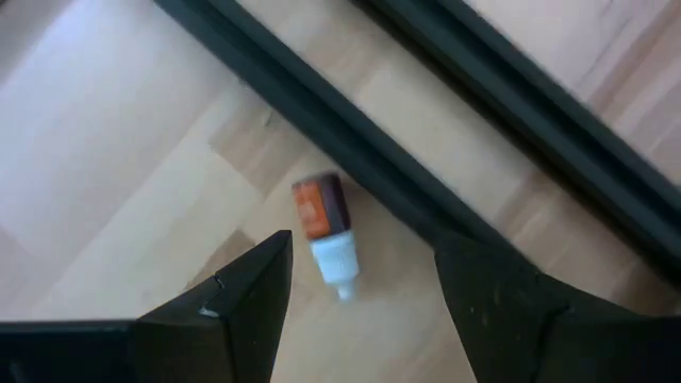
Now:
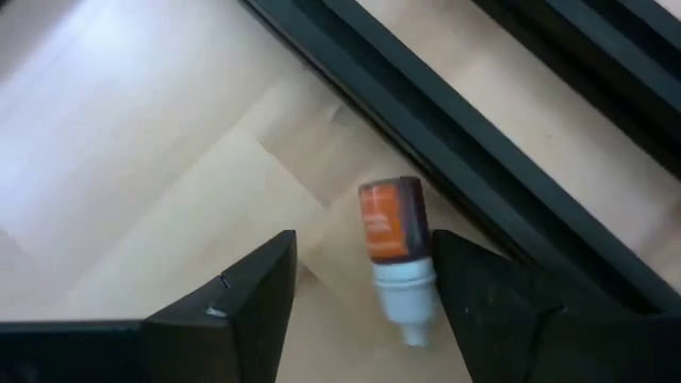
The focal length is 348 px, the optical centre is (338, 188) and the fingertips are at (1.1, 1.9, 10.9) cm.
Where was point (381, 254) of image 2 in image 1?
[313, 232]
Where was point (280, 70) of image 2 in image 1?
[221, 85]
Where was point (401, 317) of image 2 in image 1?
[333, 278]
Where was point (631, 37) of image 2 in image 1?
[481, 58]
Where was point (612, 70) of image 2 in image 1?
[471, 82]
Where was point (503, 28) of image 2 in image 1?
[398, 42]
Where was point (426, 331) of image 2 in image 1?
[352, 287]
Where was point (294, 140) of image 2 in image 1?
[236, 143]
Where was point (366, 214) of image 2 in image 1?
[299, 204]
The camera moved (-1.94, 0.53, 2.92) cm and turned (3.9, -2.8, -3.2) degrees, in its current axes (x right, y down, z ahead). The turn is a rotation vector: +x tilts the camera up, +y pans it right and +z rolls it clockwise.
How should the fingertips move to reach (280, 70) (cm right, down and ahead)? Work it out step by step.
In image 1: (221, 85)
Lens distortion: small
Without the rotation = (221, 85) rotated by (-3.9, 2.8, 3.2) degrees = (247, 106)
Shift in y = 106 - 70 = 36 px
Pixels from centre = 106 - 188 = -82 px
Depth = (focal length · move down - pixels from centre · move ahead) / shift = (348 · 0.53 - (-82) · 2.92) / 36 = (184.44 - (-239.44)) / 36 = 423.88 / 36 = 11.8 cm
Right of the camera = (x - centre x) · depth / focal length = (280 - 338) · 11.8 / 348 = -2.0 cm
Down from the camera = (y - centre y) · depth / focal length = (70 - 188) · 11.8 / 348 = -4.0 cm
Offset = (right, down, depth) - fingertips = (-2.0, -4.0, 11.8) - (1.1, 1.9, 10.9) = (-3.1, -5.9, 0.9) cm
Is that point where the fingertips would close? no
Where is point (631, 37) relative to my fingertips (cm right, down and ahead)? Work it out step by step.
In image 1: (481, 58)
Lens distortion: small
Without the rotation = (481, 58) rotated by (-3.9, 2.8, 3.2) degrees = (504, 90)
Shift in x = 504 - 631 = -127 px
Pixels from centre = 504 - 338 = 166 px
Depth = (focal length · move right - pixels from centre · move ahead) / shift = (348 · (-1.94) - 166 · 2.92) / (-127) = (-675.12 - 484.72) / (-127) = -1159.84 / (-127) = 9.1 cm
Right of the camera = (x - centre x) · depth / focal length = (631 - 338) · 9.1 / 348 = 7.7 cm
Down from the camera = (y - centre y) · depth / focal length = (37 - 188) · 9.1 / 348 = -3.9 cm
Offset = (right, down, depth) - fingertips = (7.7, -3.9, 9.1) - (1.1, 1.9, 10.9) = (6.6, -5.8, -1.8) cm
Is that point where the fingertips would close? no
